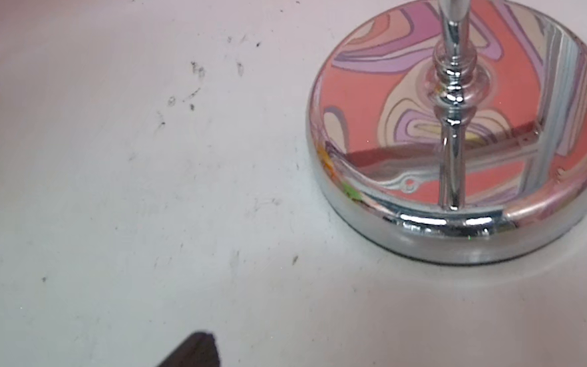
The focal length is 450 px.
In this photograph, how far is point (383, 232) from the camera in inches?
7.18

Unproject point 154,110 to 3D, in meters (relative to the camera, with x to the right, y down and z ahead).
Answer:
(-0.075, -0.041, 0.276)

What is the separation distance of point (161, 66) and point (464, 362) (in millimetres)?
235

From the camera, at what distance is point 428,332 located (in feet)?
0.542

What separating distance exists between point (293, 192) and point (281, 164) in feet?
0.060

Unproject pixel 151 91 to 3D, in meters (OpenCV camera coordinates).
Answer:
(-0.080, -0.053, 0.287)

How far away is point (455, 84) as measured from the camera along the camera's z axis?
0.623 feet

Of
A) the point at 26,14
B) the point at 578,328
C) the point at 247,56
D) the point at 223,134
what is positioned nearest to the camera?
the point at 578,328

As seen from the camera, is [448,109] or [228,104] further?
[228,104]

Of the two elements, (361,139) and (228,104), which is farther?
(228,104)

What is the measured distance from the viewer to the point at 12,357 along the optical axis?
214 millimetres

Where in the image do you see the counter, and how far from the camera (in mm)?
(68, 255), 235 mm

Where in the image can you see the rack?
(458, 145)

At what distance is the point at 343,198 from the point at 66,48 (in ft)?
0.789

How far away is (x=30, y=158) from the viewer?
11.03 inches

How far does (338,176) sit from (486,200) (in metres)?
0.063

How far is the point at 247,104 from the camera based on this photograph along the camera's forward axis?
0.259 metres

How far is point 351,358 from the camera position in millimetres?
170

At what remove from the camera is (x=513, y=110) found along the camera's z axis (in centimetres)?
18.1
